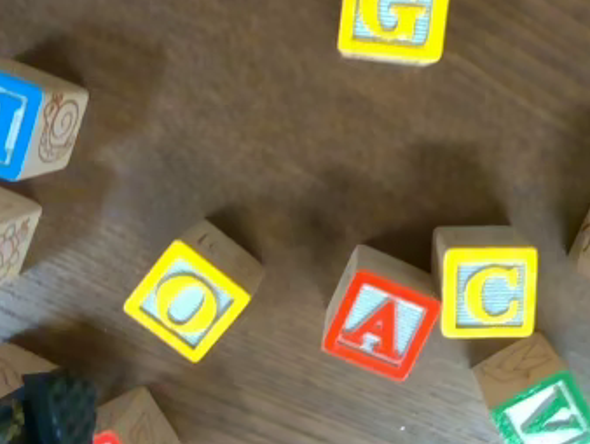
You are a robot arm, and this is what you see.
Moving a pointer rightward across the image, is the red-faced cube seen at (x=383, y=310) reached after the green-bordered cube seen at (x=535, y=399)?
No.
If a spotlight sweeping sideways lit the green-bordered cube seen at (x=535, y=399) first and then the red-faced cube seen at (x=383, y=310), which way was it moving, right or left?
Left.
